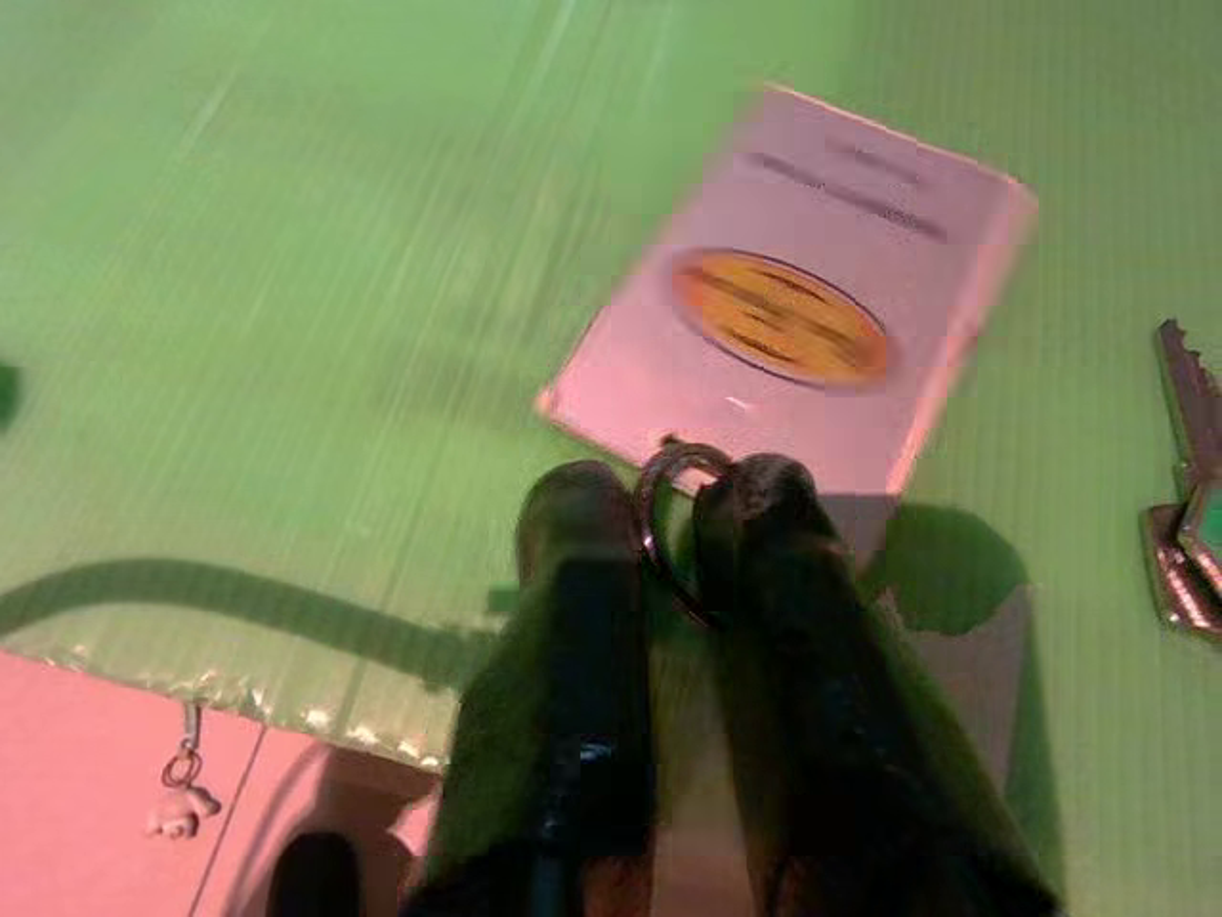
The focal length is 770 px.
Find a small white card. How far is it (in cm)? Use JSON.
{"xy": [814, 325], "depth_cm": 13.0}
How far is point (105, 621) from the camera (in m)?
0.11
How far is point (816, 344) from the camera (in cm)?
12.8
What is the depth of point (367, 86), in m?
0.16
